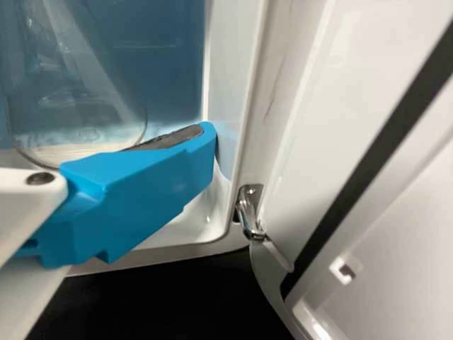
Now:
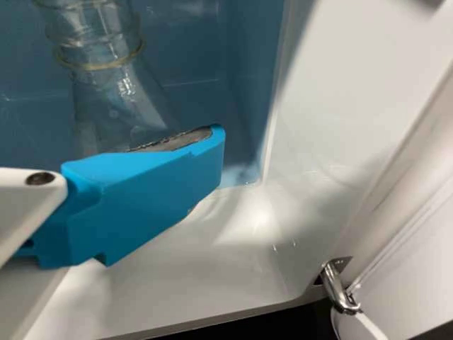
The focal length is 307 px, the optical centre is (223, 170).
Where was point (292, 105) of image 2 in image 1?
[216, 37]
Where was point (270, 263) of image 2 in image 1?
[199, 207]
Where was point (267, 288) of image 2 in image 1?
[192, 228]
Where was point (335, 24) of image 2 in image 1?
out of view
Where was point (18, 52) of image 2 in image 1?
out of view
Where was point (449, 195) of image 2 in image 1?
[313, 80]
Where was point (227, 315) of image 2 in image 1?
[149, 251]
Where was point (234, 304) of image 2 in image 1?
[156, 241]
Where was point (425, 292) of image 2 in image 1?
[306, 194]
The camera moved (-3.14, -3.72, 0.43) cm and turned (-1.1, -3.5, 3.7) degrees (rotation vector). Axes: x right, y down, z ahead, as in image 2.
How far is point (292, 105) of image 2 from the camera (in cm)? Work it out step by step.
Match in image 1: (216, 37)
Lens distortion: small
With the camera's turn undone = (216, 37) rotated by (1.1, 3.5, -3.7) degrees = (226, 30)
Parallax in y = 30 - 105 = -75 px
Pixels from centre = 30 - 170 = -140 px
Depth = (focal length * move down - pixels from centre * move ahead) / parallax = (307 * (-3.72) - (-140) * 0.43) / (-75) = (-1142.04 - (-60.2)) / (-75) = -1081.84 / (-75) = 14.4 cm
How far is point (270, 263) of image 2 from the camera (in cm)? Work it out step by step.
Match in image 1: (199, 207)
Lens distortion: small
With the camera's turn undone = (199, 207) rotated by (1.1, 3.5, -3.7) degrees = (220, 202)
Parallax in y = 202 - 263 = -61 px
Pixels from centre = 202 - 170 = 32 px
Depth = (focal length * move down - pixels from centre * move ahead) / parallax = (307 * (-3.72) - 32 * 0.43) / (-61) = (-1142.04 - 13.76) / (-61) = -1155.8 / (-61) = 18.9 cm
